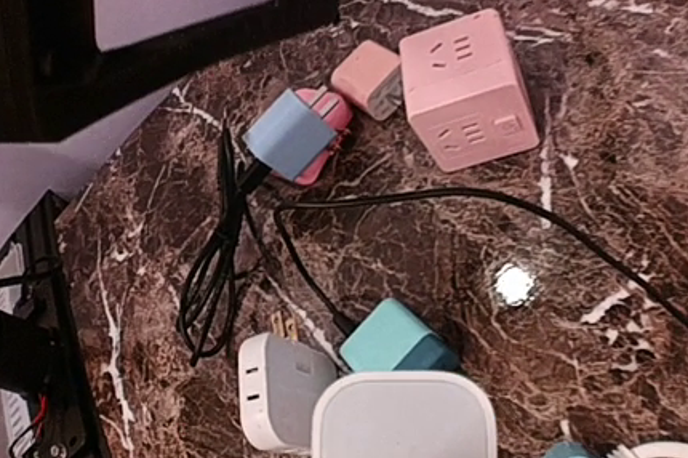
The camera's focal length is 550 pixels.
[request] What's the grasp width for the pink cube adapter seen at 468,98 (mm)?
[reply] 60 mm
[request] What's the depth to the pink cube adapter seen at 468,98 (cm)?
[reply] 26.4 cm
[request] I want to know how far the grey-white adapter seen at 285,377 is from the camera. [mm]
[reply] 244 mm
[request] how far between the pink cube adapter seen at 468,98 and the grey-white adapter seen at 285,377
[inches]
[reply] 6.3 in
